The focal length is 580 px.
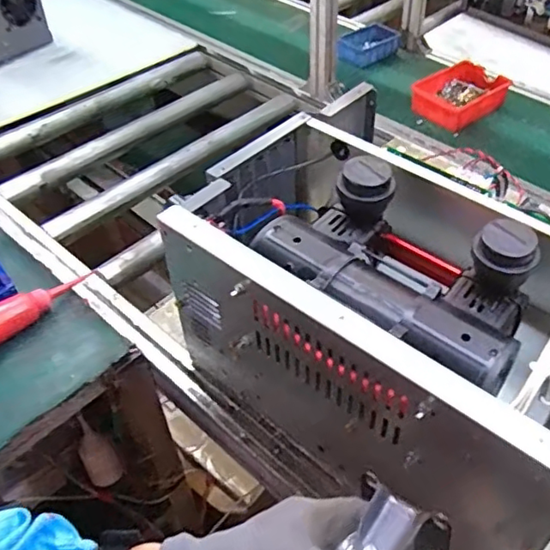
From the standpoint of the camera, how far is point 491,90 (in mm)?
1118

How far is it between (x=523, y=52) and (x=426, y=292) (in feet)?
3.67

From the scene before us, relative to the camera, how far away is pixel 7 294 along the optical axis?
0.83m

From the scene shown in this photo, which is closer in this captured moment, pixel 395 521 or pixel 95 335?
pixel 395 521

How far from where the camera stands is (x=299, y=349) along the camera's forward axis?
0.57 m

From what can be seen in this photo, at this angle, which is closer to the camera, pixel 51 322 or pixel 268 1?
pixel 51 322

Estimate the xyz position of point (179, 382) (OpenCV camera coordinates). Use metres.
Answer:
(-0.117, 0.134, 0.790)

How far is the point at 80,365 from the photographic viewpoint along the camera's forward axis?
77.3cm

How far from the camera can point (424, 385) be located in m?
0.47

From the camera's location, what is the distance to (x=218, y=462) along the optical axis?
1.17 meters

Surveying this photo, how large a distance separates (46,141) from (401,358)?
1.01 meters

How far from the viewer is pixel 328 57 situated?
115.9cm

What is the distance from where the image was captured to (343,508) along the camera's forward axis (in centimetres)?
41.4

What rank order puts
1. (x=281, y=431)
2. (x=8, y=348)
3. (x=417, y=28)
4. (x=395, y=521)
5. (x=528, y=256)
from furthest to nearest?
(x=417, y=28), (x=8, y=348), (x=281, y=431), (x=528, y=256), (x=395, y=521)

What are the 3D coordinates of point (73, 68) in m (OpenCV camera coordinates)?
(-0.460, -0.485, 1.376)

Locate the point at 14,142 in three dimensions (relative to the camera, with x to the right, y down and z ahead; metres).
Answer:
(-0.504, -0.266, 1.198)

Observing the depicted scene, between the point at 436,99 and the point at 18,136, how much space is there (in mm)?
839

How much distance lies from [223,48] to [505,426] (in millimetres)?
1234

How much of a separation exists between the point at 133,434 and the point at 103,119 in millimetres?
646

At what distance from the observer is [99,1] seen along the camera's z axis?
155.0 cm

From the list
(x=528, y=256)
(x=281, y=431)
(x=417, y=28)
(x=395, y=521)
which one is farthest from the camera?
(x=417, y=28)

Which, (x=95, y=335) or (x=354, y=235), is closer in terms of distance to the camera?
(x=354, y=235)

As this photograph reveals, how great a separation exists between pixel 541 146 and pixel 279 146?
63.5 centimetres
